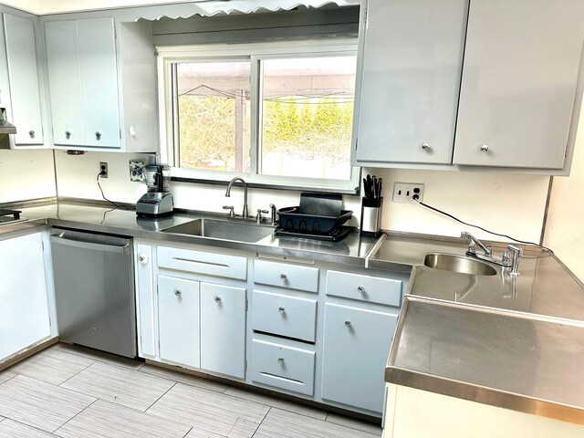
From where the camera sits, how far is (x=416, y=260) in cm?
177

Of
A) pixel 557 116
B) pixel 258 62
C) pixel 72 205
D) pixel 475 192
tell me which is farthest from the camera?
pixel 72 205

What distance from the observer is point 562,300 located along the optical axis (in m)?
1.35

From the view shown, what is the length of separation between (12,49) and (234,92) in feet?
4.59

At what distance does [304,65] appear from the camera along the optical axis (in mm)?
2367

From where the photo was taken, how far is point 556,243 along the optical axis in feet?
6.45

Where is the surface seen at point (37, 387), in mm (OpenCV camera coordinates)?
(-1455, 964, 2186)

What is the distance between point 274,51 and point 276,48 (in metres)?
0.02

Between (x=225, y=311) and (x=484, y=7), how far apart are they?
1889mm

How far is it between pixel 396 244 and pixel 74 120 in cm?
223

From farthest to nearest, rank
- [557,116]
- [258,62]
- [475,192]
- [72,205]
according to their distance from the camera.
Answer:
1. [72,205]
2. [258,62]
3. [475,192]
4. [557,116]

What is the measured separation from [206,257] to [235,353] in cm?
56

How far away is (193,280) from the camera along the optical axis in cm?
214

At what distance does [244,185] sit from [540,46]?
1.71 metres

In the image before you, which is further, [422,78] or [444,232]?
[444,232]

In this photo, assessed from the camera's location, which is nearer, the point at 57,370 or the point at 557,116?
the point at 557,116

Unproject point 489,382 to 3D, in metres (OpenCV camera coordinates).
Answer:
(0.43, 0.36, 0.84)

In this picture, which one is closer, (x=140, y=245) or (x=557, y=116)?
(x=557, y=116)

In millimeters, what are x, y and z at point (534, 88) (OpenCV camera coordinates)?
(1014, -548, 1598)

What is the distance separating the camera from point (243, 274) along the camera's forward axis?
202 centimetres

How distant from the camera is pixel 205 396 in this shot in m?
2.17

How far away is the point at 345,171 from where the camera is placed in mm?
2377

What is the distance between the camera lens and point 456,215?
2.11m
